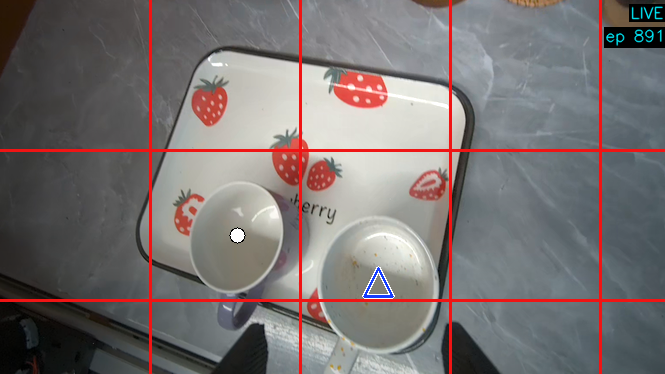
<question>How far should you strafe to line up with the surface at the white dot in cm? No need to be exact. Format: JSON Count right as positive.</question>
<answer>{"right_cm": -13}</answer>
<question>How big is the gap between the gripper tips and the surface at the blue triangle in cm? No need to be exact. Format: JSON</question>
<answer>{"answer_cm": 21}</answer>
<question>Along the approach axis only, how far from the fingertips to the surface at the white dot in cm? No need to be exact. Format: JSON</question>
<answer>{"answer_cm": 19}</answer>
